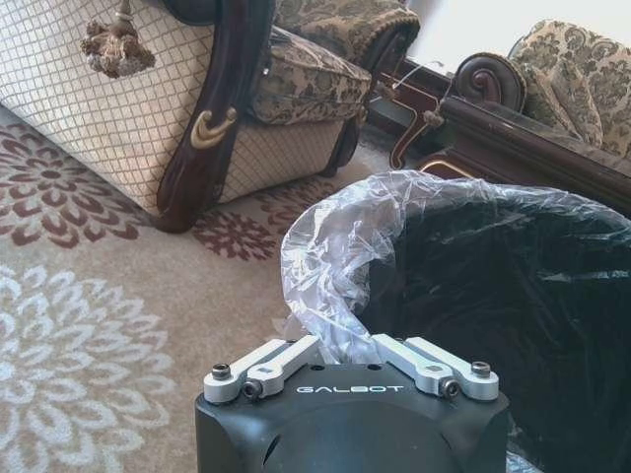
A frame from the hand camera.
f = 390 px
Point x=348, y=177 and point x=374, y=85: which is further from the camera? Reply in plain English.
The farther one is point x=348, y=177.
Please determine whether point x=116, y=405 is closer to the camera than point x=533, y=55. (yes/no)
Yes
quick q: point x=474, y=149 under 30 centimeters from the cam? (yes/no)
No
